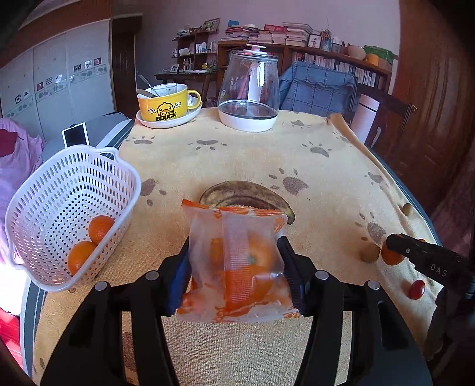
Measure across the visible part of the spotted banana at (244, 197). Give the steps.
Real size ≈ 10.5 cm
Edges: (206, 189), (290, 207)
Size in the image = √((290 − 206)² + (207 − 189)²) = 86 px
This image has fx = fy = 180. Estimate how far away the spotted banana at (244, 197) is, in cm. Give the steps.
Distance from the camera = focal length × real size ÷ size in the image = 180 × 10.5 ÷ 86 = 22.0 cm
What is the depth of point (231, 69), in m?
0.33
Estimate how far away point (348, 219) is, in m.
0.23
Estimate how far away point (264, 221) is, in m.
0.11
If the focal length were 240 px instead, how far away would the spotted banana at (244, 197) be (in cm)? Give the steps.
Distance from the camera = focal length × real size ÷ size in the image = 240 × 10.5 ÷ 86 = 29.3 cm
